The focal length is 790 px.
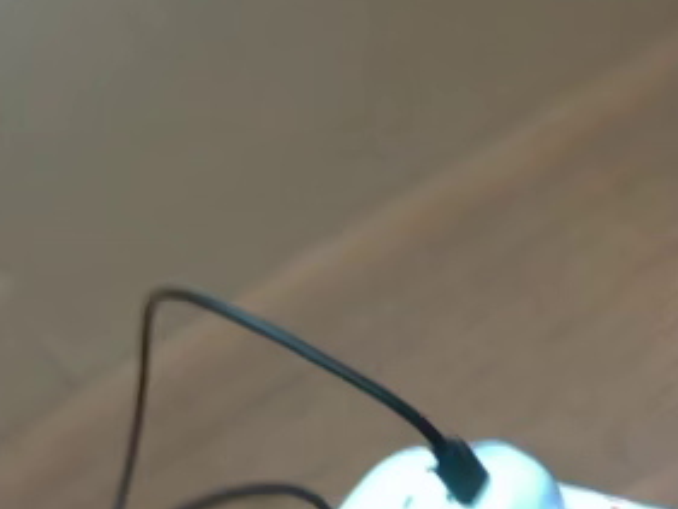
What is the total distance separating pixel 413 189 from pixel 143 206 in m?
0.21

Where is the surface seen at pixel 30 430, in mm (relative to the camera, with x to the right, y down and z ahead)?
(-252, 144, 642)

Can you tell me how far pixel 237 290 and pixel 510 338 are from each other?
0.918 ft

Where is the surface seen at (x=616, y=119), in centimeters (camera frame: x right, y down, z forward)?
(19.5, -9.5, 54.7)

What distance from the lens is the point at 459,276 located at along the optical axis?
491 millimetres

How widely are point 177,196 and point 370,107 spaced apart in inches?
6.47

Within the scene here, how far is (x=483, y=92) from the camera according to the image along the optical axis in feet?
2.03

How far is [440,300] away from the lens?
0.48 m

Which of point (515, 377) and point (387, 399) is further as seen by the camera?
point (515, 377)

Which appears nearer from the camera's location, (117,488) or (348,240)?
(117,488)

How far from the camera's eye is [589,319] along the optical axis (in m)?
0.40

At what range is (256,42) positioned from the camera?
1.885ft

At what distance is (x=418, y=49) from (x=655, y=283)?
0.937 feet

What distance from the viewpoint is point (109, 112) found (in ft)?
1.88

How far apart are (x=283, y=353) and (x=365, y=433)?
0.13m

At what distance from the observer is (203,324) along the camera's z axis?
632mm

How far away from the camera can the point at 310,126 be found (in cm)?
60.3

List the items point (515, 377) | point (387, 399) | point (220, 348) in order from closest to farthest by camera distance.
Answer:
point (387, 399) → point (515, 377) → point (220, 348)

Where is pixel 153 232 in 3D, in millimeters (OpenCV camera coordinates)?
(-144, -17, 608)

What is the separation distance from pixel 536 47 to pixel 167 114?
0.960ft

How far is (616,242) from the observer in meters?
0.43

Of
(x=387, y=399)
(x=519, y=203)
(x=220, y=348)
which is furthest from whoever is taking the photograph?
(x=220, y=348)

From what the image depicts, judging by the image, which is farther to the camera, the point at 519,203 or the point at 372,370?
the point at 519,203
